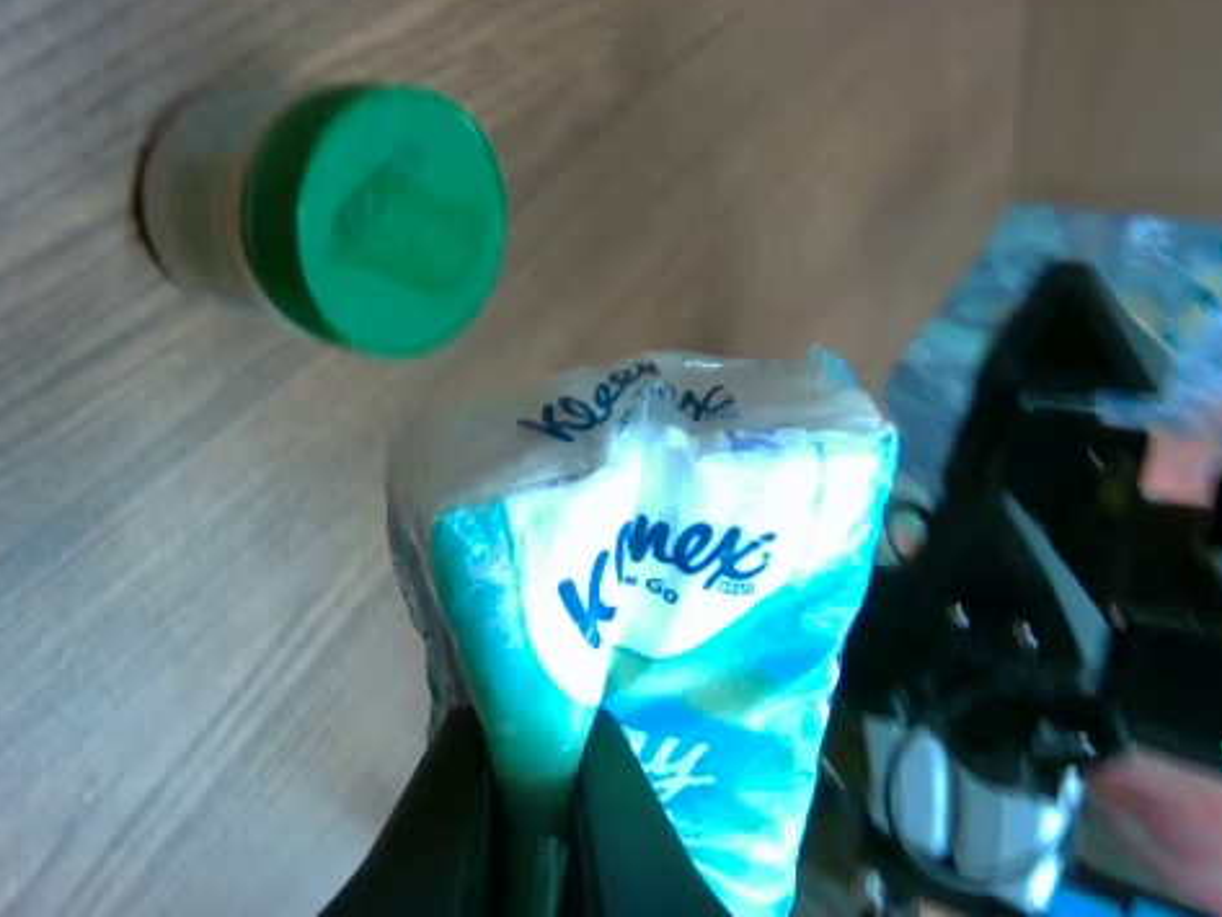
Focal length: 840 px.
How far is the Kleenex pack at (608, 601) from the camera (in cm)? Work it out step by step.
Actual size ≈ 5.2 cm
Edges: (555, 827), (668, 354)
Apparent size = √((668 - 555)² + (827 - 354)²) = 486 px
Distance = focal length × actual size / apparent size = 840 × 5.2 / 486 = 9.0 cm
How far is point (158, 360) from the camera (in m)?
0.254
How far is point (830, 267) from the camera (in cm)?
57.4
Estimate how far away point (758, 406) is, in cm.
8.9
